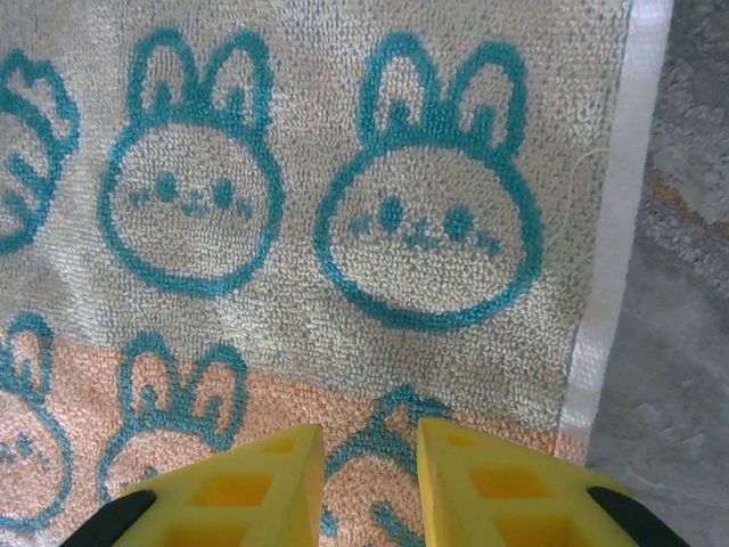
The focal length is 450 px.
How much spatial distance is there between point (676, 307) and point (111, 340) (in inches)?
5.89

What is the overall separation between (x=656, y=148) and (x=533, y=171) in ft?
0.085

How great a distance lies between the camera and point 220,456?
75 mm

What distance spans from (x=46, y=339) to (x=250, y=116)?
0.309 ft

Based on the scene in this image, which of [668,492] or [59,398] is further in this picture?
[59,398]

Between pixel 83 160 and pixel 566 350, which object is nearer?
pixel 566 350

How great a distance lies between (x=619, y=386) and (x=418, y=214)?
0.062 metres

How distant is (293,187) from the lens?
11.5cm

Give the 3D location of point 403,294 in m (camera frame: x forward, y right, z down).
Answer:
(0.111, 0.009, 0.005)

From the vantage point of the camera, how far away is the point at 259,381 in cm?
12.2

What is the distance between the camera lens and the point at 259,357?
4.77 inches

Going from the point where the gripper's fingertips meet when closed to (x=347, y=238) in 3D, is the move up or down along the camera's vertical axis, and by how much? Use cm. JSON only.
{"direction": "up", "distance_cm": 4.4}

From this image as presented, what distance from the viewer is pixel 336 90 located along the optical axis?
0.362 feet

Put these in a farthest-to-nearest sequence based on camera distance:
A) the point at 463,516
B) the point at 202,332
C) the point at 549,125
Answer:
the point at 202,332, the point at 549,125, the point at 463,516

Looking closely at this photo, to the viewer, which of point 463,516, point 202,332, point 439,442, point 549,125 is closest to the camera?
point 463,516

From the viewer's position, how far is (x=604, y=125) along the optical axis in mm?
98

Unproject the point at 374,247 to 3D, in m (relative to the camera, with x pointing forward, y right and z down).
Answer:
(0.112, 0.002, -0.007)

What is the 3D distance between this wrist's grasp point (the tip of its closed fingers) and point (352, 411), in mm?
24

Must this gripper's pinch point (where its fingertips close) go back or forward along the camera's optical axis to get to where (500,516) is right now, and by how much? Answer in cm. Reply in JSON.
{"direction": "back", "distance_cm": 3.5}

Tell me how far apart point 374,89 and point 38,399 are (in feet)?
0.455

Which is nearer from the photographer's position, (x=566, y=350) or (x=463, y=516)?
(x=463, y=516)

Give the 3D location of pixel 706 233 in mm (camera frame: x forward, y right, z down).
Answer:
(96, 74, -9)

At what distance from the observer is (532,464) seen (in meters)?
0.071

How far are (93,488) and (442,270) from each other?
0.418 feet

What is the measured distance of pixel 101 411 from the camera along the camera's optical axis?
135mm

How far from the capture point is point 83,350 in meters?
0.134

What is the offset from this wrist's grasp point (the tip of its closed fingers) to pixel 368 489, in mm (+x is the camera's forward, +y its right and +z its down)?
(24, 0, 22)
